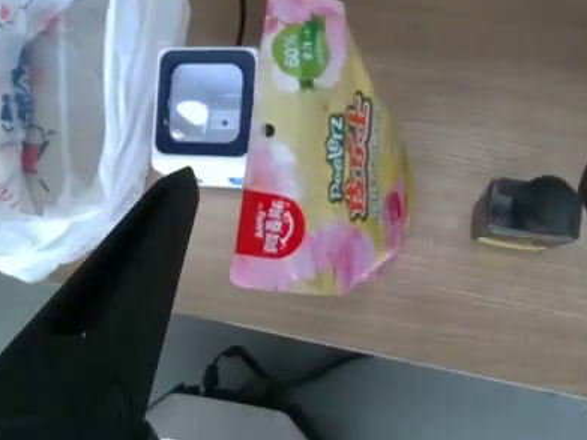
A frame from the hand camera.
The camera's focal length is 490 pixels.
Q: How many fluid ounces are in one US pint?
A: 16 fluid ounces
Q: please estimate depth for point <291, 230>
Answer in centimetres. A rough figure will do. Spell it out.
A: twenty-eight centimetres
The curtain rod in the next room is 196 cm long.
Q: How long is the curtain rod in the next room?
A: 196 cm
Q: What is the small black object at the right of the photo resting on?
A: The wooden tabletop
Q: What's the distance from my viewpoint to point <210, 293>? Answer in centimetres. A rough figure will do. Spell it out.
A: forty-four centimetres
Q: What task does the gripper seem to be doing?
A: It seems to be reaching over a cluttered desk, perhaps to pick up or move an item.
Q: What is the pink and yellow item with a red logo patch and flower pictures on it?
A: It is a packet of Peelerz snacks.
Q: between point <521, 340> and the pouch located at <319, 147> which is further from camera
A: point <521, 340>
